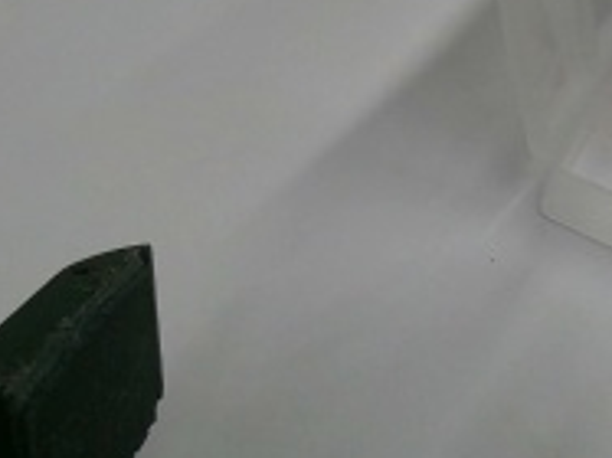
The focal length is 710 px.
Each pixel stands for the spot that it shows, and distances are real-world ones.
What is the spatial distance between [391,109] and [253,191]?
0.188 feet

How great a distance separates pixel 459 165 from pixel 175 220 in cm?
8.7

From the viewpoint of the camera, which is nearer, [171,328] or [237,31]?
[171,328]

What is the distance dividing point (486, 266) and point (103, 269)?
5.05 inches

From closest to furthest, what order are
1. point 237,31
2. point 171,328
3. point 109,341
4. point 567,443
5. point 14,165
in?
point 109,341 < point 567,443 < point 171,328 < point 14,165 < point 237,31

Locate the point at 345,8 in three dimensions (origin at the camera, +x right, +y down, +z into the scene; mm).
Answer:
(16, -85, 272)

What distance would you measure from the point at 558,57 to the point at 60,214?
0.147 metres

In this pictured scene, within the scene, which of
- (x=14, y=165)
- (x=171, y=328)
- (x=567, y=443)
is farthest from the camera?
(x=14, y=165)

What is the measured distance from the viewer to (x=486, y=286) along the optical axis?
0.618 feet

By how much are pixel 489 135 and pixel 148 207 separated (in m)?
0.109

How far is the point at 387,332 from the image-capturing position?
180mm

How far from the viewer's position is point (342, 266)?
0.193m

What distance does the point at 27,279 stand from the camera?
19.2 centimetres

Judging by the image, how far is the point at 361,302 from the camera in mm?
186

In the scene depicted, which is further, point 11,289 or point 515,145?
point 515,145

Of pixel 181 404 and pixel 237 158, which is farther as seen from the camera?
pixel 237 158

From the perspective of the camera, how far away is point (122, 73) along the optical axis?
0.247 meters

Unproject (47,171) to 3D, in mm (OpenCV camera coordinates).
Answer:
(-76, -17, 217)

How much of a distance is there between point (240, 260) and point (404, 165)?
0.060 m

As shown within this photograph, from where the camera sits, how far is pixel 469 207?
0.206m

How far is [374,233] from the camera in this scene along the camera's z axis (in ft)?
0.658

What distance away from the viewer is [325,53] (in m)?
0.254

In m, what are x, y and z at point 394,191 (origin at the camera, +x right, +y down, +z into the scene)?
(0.027, -0.011, 0.211)
